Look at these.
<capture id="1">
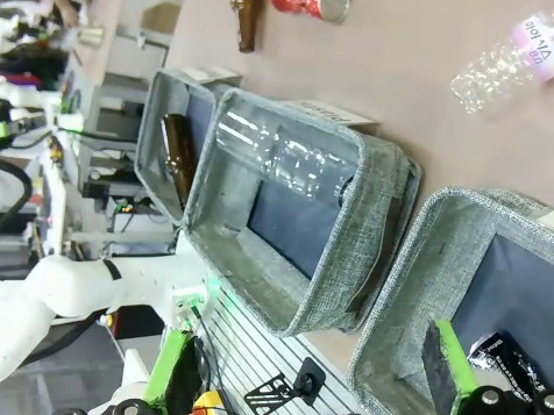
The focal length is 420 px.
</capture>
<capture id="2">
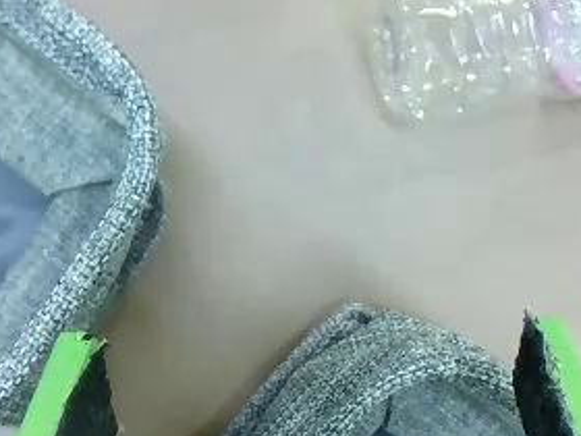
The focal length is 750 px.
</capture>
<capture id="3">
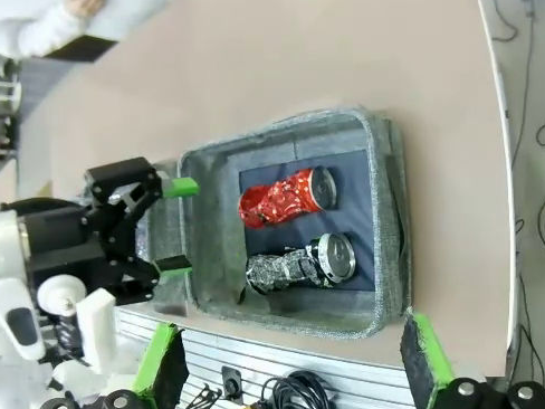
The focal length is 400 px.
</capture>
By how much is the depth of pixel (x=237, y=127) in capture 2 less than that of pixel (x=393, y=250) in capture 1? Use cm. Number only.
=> 17.0
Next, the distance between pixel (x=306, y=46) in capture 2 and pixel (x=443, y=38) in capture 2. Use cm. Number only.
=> 5.0
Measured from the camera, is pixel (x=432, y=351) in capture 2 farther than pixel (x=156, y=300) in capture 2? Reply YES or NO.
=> NO
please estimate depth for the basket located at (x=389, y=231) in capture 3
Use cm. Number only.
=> 37.1
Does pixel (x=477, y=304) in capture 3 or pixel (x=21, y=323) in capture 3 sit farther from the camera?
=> pixel (x=477, y=304) in capture 3
